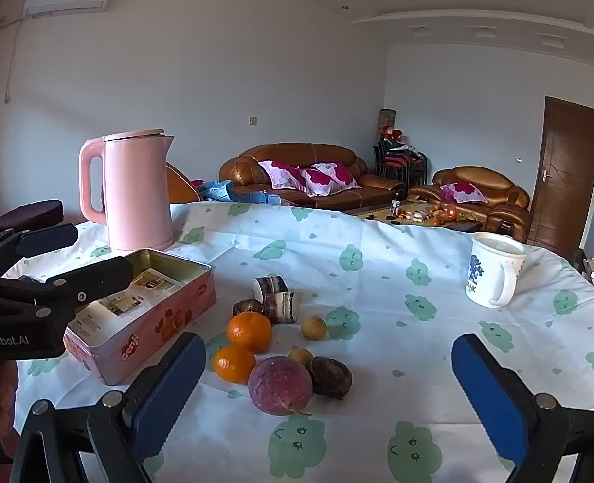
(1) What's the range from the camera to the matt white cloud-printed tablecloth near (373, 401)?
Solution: It's roughly 23.5 centimeters from the lens.
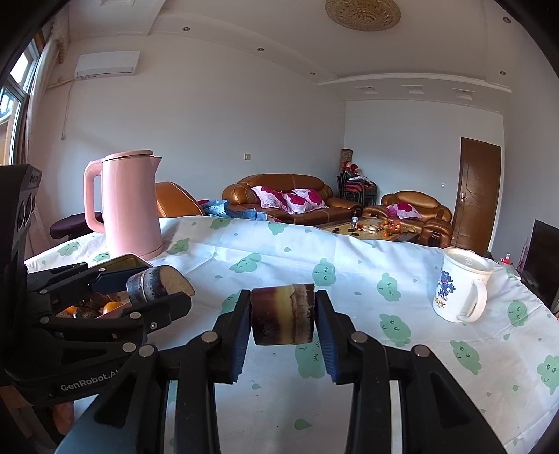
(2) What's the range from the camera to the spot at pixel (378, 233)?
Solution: It's roughly 181.7 centimeters from the lens.
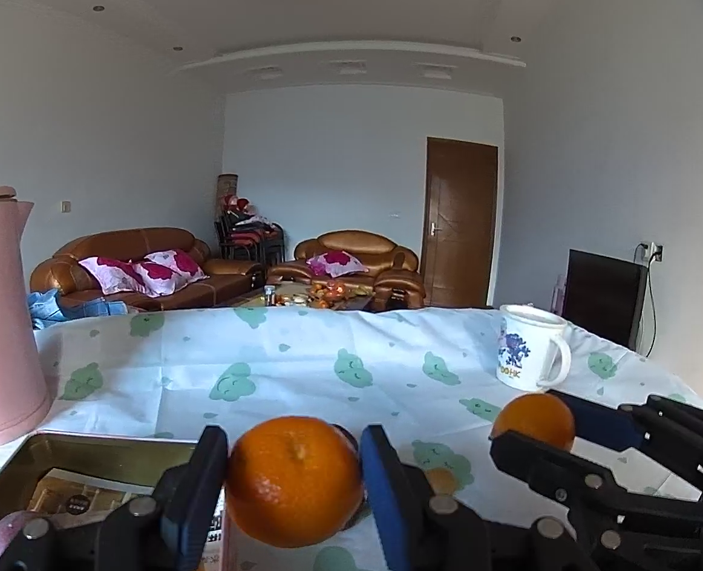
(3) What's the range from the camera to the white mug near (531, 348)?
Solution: It's roughly 42.9 centimeters from the lens.
